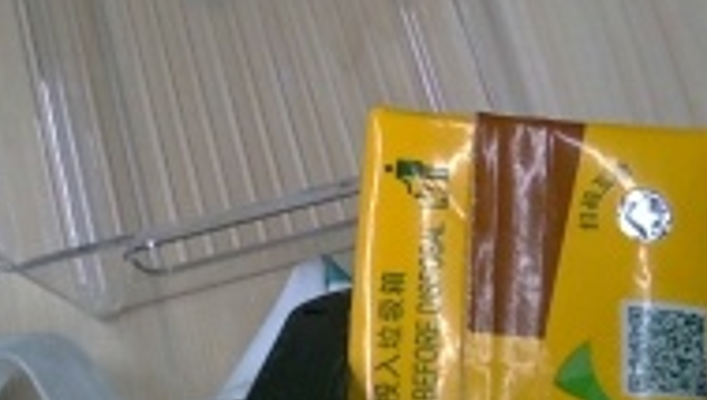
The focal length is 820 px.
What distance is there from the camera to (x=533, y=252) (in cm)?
8.5

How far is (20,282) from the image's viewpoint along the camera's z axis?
31.7 cm

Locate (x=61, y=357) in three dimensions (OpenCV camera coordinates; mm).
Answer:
(-90, 49, 260)

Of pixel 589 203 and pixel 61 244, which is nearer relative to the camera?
pixel 589 203

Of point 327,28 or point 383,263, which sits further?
point 327,28

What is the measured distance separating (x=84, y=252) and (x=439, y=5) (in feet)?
0.569

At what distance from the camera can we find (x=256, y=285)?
12.27 inches

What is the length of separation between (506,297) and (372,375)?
0.016 meters

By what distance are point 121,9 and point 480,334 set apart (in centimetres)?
30.5

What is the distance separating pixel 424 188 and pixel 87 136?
272mm

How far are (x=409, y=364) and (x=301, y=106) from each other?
0.857 feet

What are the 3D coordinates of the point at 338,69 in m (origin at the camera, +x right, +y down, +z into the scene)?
(-0.005, -0.052, 0.342)

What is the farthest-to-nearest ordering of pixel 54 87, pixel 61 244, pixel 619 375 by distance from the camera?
pixel 54 87 > pixel 61 244 > pixel 619 375

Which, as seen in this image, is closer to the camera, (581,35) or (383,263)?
(383,263)

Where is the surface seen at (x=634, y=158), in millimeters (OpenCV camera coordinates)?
(31, -5, 87)

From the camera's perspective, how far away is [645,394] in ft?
0.259

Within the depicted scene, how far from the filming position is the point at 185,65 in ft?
1.131

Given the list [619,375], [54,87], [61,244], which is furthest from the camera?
[54,87]

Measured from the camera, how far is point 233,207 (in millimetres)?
323

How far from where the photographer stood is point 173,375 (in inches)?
11.87

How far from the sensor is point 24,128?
33.7cm

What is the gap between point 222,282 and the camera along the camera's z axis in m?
0.312

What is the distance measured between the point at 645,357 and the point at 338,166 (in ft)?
0.825
